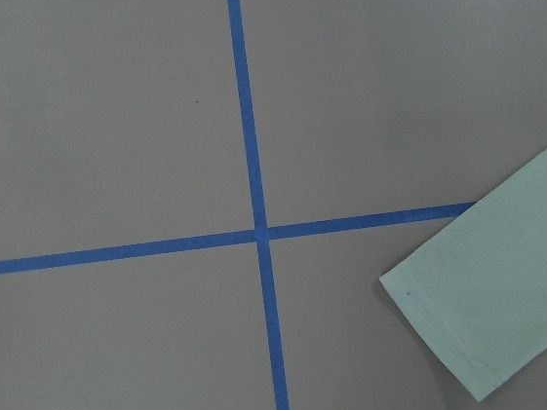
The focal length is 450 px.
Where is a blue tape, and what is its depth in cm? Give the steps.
Pixel: (321, 227)
Edge pixels: (270, 233), (467, 208)
Span in pixels = √((467 - 270)² + (233 - 208)²) = 199 px
Actual span ≈ 16.1 cm
Depth = focal length × actual span / span in pixels = 450 × 16.1 / 199 = 36.4 cm
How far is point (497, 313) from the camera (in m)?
0.36
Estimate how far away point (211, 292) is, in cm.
35.7
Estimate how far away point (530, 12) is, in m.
0.38
